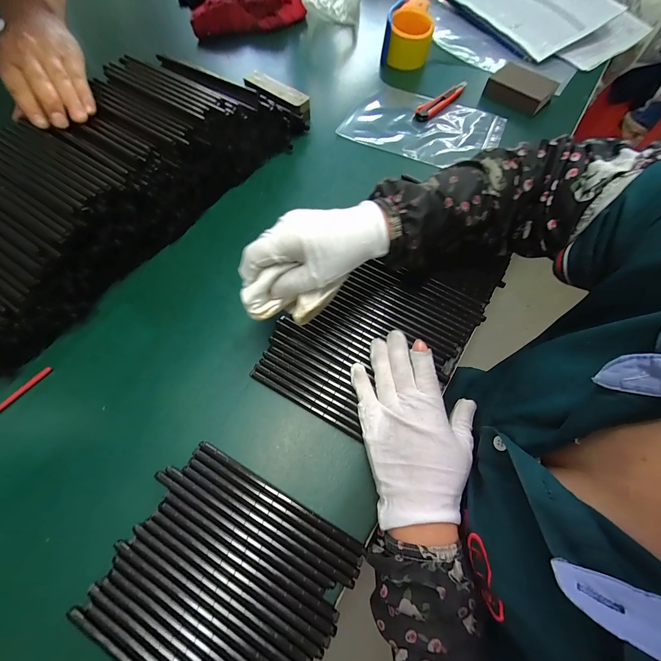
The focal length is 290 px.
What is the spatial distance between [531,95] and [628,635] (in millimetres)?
670

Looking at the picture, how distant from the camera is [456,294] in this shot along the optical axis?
343mm

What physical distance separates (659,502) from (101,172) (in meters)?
0.500

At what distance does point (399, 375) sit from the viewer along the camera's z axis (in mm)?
279

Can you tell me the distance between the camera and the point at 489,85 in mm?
511

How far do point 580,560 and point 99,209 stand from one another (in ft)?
1.495

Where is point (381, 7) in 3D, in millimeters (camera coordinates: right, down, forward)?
(142, -902, 818)

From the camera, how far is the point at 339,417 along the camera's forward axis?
28.8 centimetres

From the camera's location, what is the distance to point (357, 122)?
1.598 ft

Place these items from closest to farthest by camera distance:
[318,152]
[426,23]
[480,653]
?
[480,653] < [318,152] < [426,23]

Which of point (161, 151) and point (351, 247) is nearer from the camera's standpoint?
point (351, 247)

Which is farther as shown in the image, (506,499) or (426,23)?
(426,23)

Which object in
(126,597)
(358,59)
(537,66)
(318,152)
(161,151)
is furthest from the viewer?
(358,59)

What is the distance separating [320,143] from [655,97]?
5.366 ft

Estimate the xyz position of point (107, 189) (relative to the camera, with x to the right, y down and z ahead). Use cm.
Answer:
(-22.5, -14.2, 29.6)

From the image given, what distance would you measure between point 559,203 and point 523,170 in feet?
0.132

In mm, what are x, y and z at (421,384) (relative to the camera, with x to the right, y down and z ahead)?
(85, 50, 274)

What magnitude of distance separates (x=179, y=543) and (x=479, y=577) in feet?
0.769

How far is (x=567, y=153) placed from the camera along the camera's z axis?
242mm

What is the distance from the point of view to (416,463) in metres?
0.239

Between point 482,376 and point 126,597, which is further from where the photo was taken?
point 482,376

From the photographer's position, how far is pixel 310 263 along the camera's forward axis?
23.8cm

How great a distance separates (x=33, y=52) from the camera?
1.053 feet
